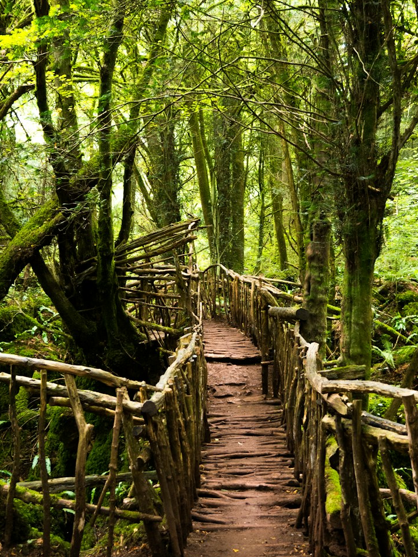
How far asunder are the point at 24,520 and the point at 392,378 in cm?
531

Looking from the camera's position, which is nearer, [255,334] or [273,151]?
[255,334]

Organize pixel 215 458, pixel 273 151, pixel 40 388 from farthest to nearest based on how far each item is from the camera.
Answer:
1. pixel 273 151
2. pixel 215 458
3. pixel 40 388

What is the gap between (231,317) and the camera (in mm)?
14327

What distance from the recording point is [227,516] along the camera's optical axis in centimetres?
519

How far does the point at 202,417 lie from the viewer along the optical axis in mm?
7084

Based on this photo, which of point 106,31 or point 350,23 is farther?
point 106,31

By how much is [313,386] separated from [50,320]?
739 centimetres

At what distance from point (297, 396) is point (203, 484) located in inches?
58.0

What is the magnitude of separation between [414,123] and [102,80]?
12.9 feet

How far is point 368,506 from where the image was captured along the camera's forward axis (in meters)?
3.22

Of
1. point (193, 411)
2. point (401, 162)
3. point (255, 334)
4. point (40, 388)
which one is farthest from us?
point (255, 334)

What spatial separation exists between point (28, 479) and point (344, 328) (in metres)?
4.99

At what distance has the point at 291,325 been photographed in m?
7.83

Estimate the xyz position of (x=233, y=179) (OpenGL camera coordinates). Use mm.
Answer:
(749, 3017, -16090)

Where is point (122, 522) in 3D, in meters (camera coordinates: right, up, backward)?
(-0.75, -2.14, -4.70)

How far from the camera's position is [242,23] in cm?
479

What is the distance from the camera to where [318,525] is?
3986 mm

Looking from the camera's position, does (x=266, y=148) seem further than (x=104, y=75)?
Yes

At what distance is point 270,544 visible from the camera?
4596 millimetres

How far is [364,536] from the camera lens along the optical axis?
321 centimetres

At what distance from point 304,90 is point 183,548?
15.1 feet

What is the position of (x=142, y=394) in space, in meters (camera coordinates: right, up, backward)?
(-0.50, -0.88, -4.06)
